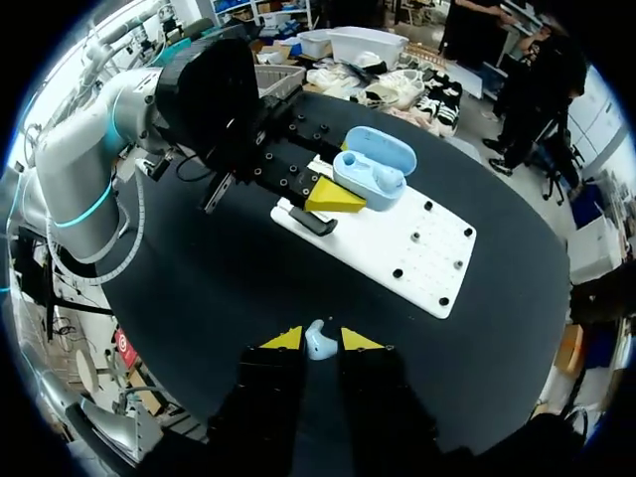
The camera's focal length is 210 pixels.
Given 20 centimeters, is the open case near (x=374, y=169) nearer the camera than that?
yes
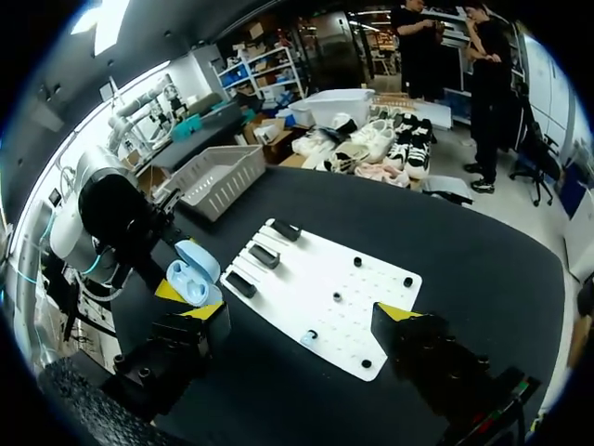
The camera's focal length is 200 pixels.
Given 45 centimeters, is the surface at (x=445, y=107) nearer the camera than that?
no
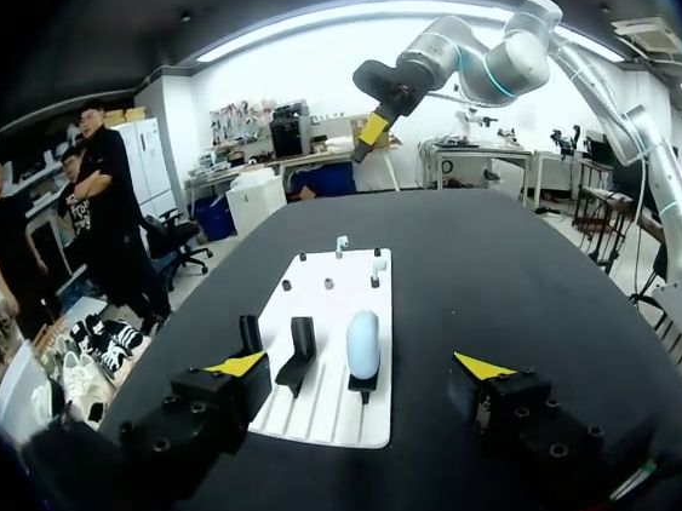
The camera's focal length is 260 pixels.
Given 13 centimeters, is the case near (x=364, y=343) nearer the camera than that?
no
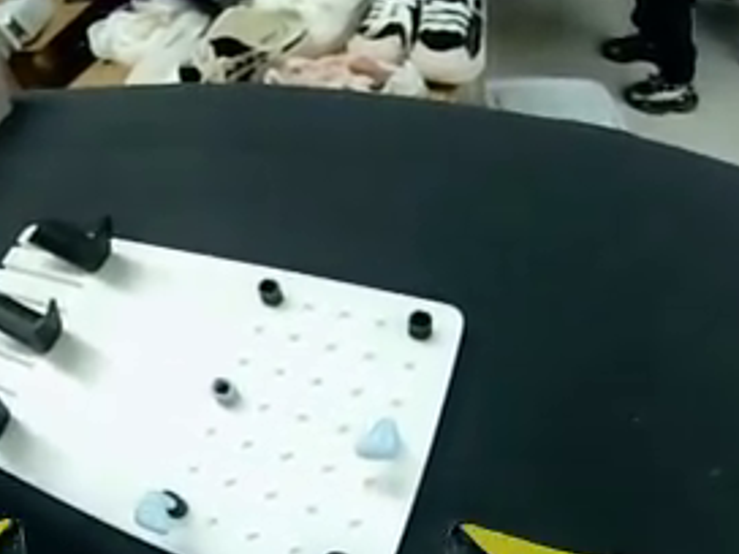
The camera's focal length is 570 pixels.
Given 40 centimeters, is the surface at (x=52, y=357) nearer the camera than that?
yes
